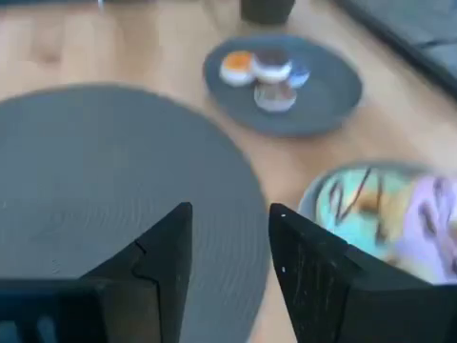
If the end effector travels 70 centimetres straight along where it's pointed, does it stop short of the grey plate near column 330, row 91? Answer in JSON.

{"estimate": false}

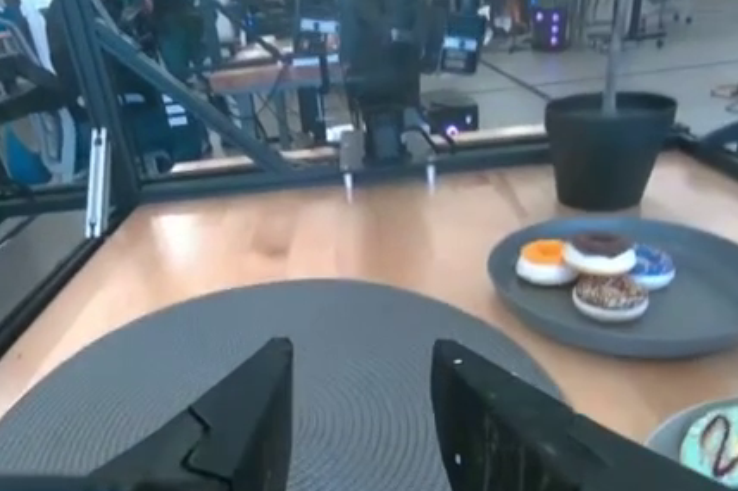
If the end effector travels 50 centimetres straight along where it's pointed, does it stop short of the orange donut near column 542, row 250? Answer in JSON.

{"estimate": false}

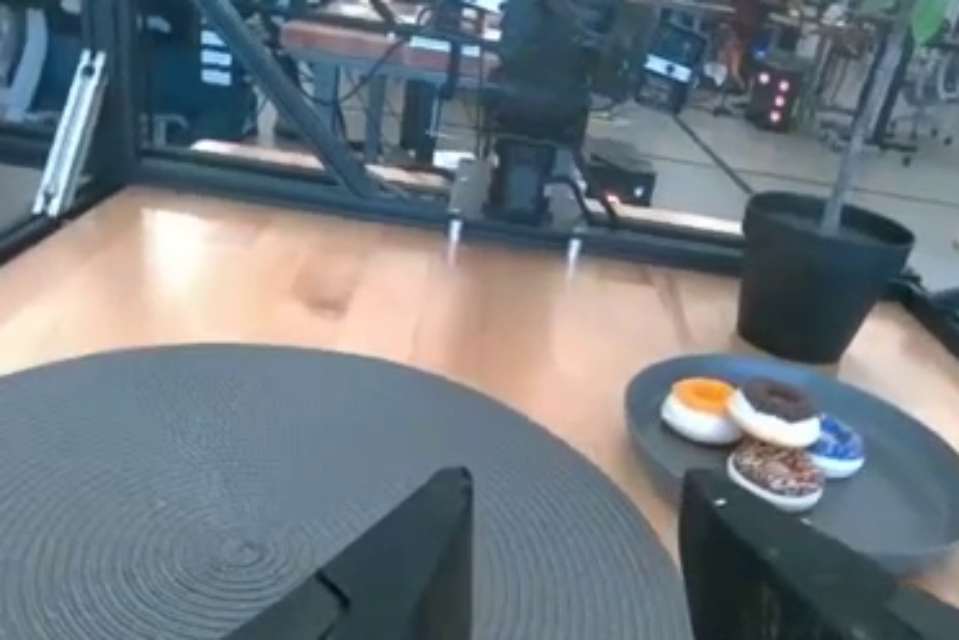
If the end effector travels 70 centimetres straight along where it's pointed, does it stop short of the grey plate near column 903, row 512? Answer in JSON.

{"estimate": false}

